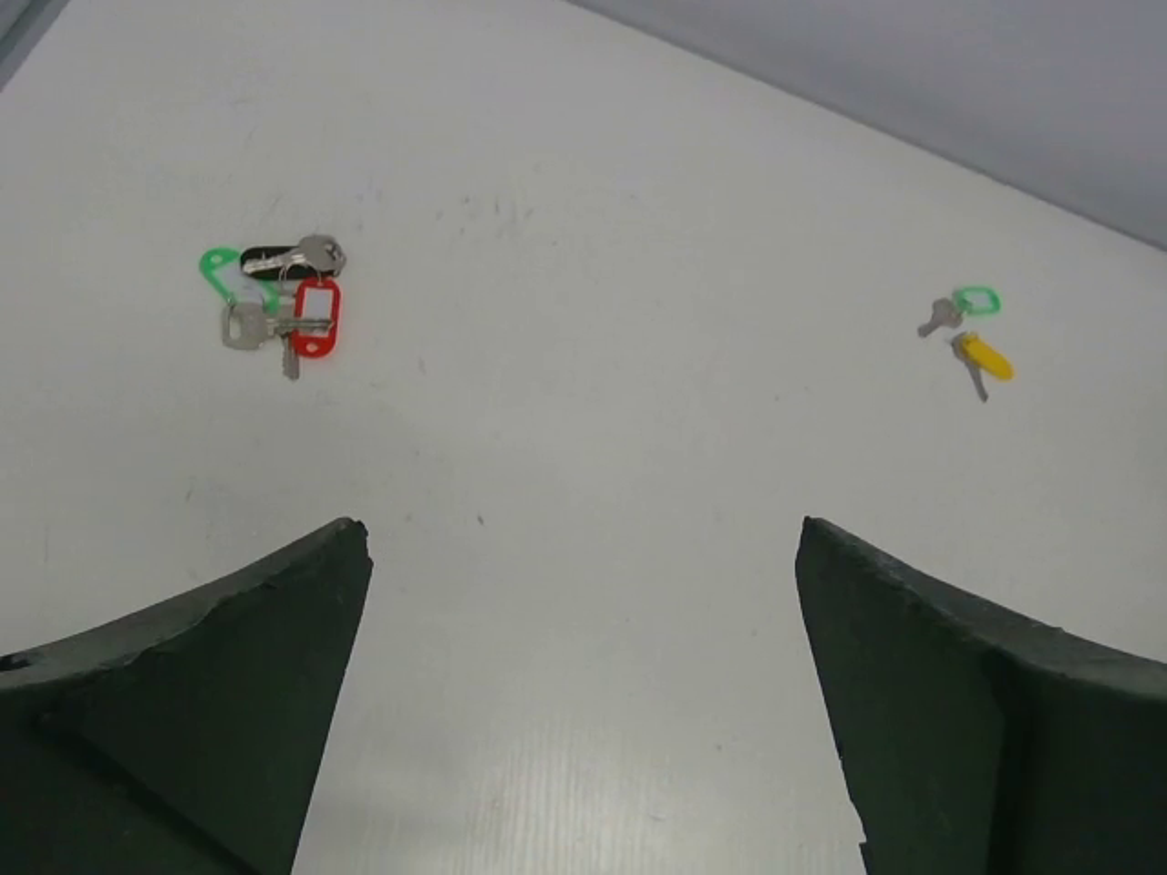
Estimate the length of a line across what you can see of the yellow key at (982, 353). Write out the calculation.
Actual span ≈ 5.2 cm
Edge pixels: (960, 337), (1012, 377)
Apparent span = √((1012 − 960)² + (377 − 337)²) = 66 px
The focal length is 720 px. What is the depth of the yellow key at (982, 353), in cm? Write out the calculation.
Distance = focal length × actual span ÷ apparent span = 720 × 5.2 ÷ 66 = 56.7 cm
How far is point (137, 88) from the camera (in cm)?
39.7
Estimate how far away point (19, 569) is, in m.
0.29
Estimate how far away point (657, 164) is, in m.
0.51
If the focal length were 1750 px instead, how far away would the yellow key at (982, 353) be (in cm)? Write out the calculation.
Distance = focal length × actual span ÷ apparent span = 1750 × 5.2 ÷ 66 = 137.9 cm
